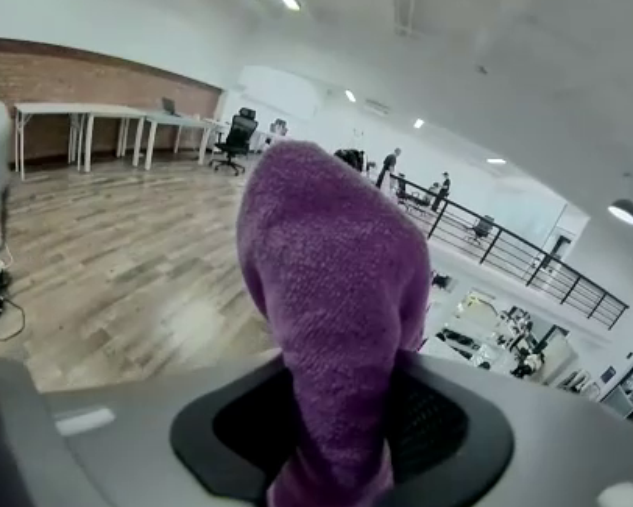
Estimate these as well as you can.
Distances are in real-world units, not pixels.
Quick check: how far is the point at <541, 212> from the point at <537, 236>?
roughly 705 mm
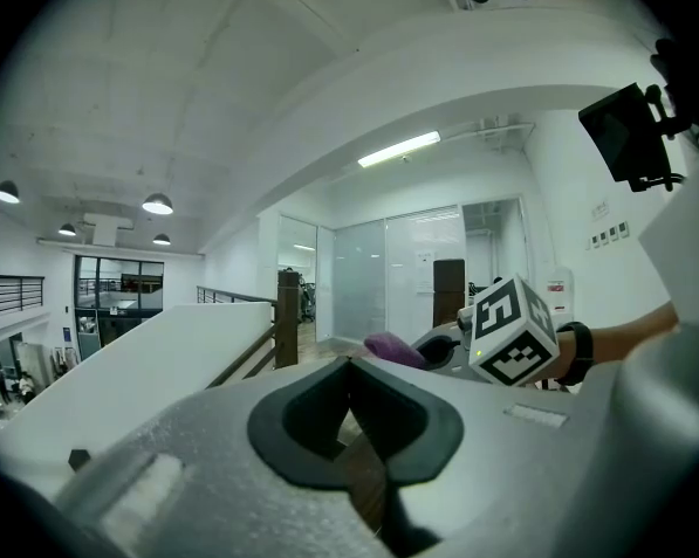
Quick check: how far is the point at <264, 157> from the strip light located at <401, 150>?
roughly 1740 mm
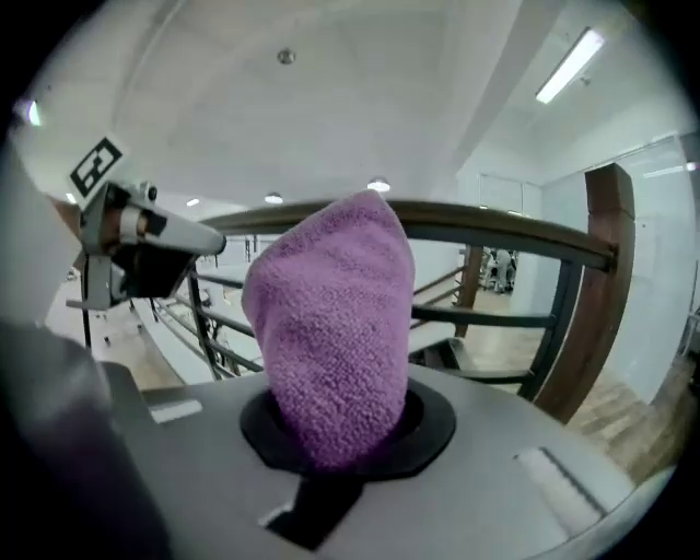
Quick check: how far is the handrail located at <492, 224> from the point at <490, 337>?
roughly 1979 mm
